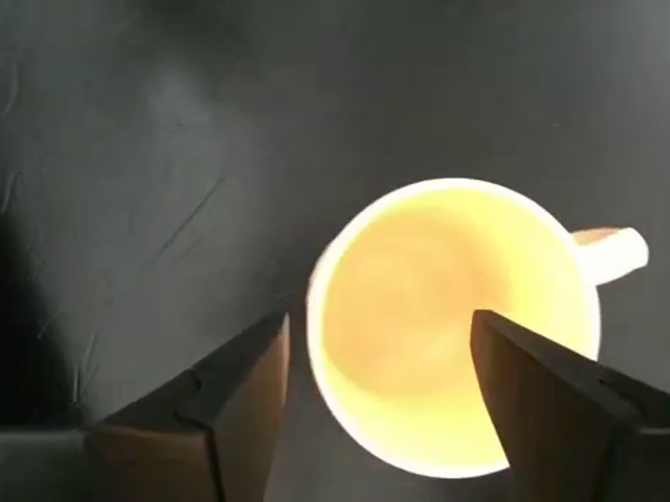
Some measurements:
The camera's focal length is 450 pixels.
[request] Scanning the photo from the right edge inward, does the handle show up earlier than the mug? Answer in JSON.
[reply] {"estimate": "yes"}
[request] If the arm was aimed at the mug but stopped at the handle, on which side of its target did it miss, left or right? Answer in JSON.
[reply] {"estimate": "right"}
